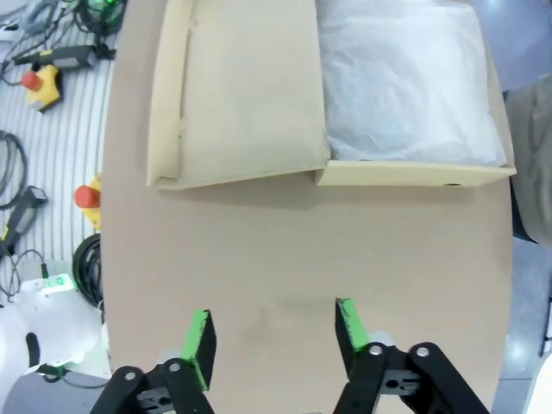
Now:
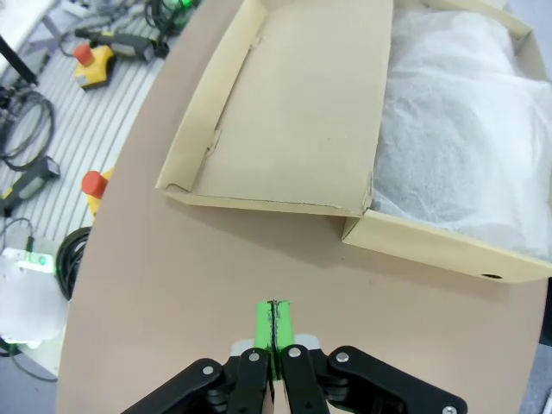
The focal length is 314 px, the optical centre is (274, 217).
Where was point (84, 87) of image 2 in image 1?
[40, 110]
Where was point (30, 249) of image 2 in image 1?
[46, 275]
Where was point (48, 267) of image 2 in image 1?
[68, 285]
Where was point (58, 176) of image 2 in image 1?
[46, 200]
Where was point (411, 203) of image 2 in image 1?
[365, 143]
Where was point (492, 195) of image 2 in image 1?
[434, 119]
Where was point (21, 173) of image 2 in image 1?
[9, 210]
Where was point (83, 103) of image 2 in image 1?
[45, 125]
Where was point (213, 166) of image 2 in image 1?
[188, 150]
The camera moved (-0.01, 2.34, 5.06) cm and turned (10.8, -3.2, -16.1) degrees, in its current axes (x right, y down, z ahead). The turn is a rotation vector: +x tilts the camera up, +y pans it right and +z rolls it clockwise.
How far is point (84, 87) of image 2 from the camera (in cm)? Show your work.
In image 1: (40, 110)
Lens distortion: too large to triangulate
Depth by eye ≈ 57.6 cm
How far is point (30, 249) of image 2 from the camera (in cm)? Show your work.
In image 1: (46, 275)
Lens distortion: too large to triangulate
Depth by eye ≈ 44.5 cm
